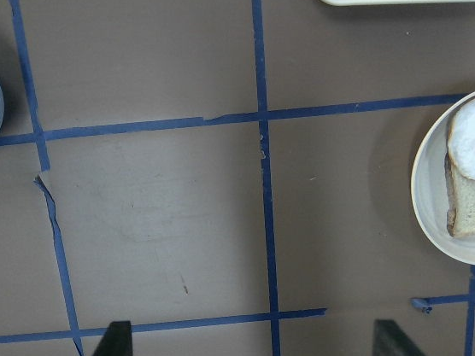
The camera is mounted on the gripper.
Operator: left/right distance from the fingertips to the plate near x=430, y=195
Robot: right: 22.0 cm
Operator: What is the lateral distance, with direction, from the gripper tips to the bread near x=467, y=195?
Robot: right: 25.7 cm
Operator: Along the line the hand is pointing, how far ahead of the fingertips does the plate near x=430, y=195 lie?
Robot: 27.7 cm
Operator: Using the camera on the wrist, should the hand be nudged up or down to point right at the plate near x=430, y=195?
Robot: up
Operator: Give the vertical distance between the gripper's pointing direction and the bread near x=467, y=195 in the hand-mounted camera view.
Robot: up: 2.2 cm
